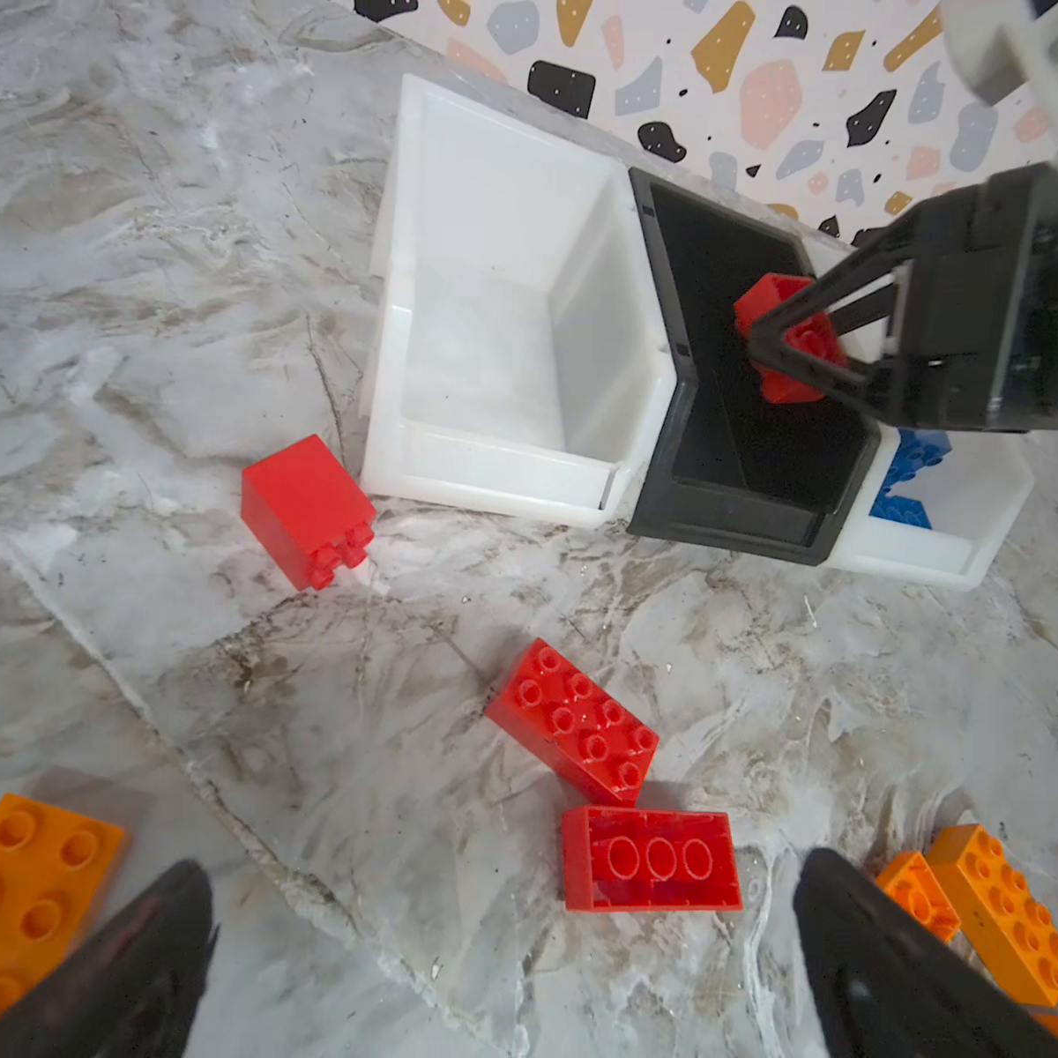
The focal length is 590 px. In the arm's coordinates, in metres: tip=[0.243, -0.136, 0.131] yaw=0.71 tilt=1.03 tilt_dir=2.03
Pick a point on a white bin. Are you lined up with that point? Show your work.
White bin: at (521, 376)
Going straight down, the gripper lands at: (351, 914)
Offset right in the image ≈ 0.063 m
Offset up in the image ≈ 0.241 m
Image right, in the arm's axes = (cos(yaw), sin(yaw)) = (cos(0.71), sin(0.71)) = (0.758, 0.652)
Image up, in the arm's axes = (-sin(yaw), cos(yaw)) = (-0.652, 0.758)
Move = offset right * image right + offset up * image up = 0.063 * (0.758, 0.652) + 0.241 * (-0.652, 0.758) = (-0.109, 0.224) m
New position = tip + move = (0.243, -0.136) + (-0.109, 0.224) = (0.134, 0.088) m
Length of the move = sqrt((-0.109)^2 + 0.224^2) = 0.249 m
Lined up (within 0.02 m)? 0.249 >= 0.02, so no
